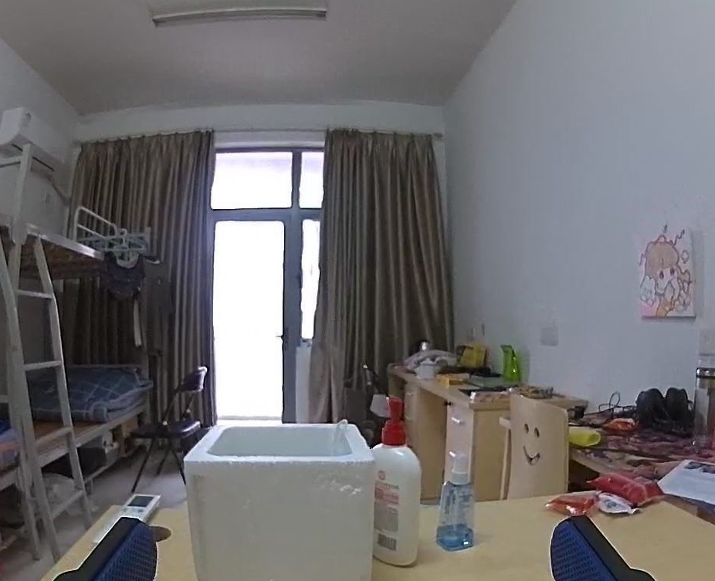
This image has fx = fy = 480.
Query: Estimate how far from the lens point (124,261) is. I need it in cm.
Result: Somewhere near 279.5 cm.
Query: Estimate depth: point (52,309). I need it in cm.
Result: I'd estimate 180.8 cm.
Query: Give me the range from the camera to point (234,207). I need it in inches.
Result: It's 157.7 in away.
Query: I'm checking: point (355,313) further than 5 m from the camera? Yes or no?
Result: No
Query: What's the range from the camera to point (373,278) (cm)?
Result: It's 387.5 cm away.
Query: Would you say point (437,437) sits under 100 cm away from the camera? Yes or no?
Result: No
